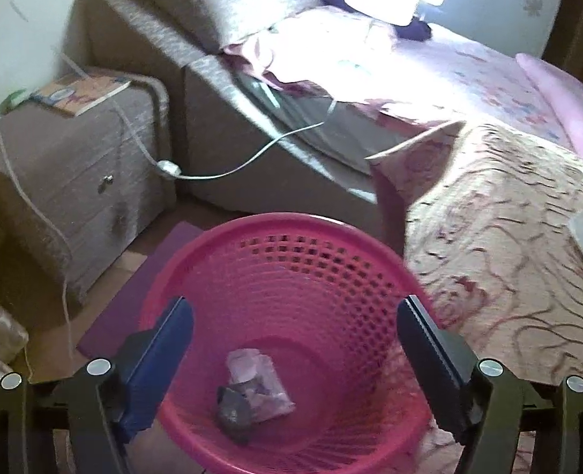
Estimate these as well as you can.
Q: Depth reading at the spot at (197,354)?
A: 274 mm
Q: depth from camera for the spot at (132,272)
A: 850 mm
Q: Which is farther from the spot the photo was taken from, the spot at (432,280) or the spot at (573,169)?
A: The spot at (573,169)
Q: How far does the camera sit from the spot at (150,41)?
A: 673 mm
